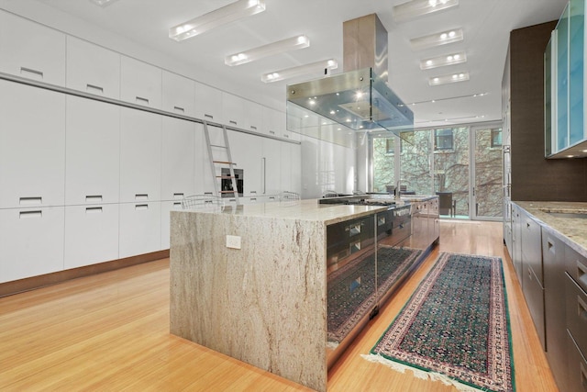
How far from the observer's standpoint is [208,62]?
15.7 ft

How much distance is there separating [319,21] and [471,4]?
5.18 feet

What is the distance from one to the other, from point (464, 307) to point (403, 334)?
2.81 ft

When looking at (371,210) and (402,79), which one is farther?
(402,79)

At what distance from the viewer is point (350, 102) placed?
9.93 ft

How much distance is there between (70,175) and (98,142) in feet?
1.70

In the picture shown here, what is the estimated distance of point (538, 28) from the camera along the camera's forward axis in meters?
3.63

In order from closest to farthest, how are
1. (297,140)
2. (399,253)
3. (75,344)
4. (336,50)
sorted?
(75,344) → (399,253) → (336,50) → (297,140)

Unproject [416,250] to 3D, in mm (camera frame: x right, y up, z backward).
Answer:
(1515, -664, -3838)

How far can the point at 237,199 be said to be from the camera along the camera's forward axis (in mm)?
5383

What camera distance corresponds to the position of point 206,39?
4051 millimetres

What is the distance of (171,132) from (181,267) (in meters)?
3.00

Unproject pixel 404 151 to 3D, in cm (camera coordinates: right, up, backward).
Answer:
(347, 140, -973)

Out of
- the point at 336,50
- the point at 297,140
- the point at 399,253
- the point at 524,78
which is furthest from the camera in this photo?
the point at 297,140

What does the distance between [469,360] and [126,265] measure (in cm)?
399

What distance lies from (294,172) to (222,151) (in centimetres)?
227

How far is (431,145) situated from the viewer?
959 cm

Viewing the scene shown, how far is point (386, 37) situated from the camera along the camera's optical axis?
12.1 ft

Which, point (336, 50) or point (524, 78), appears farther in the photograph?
point (336, 50)

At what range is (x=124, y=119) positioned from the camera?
13.2ft

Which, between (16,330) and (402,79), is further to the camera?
(402,79)

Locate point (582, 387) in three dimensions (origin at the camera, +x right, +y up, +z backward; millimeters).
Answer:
(1031, -683, -1113)

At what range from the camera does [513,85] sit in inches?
145
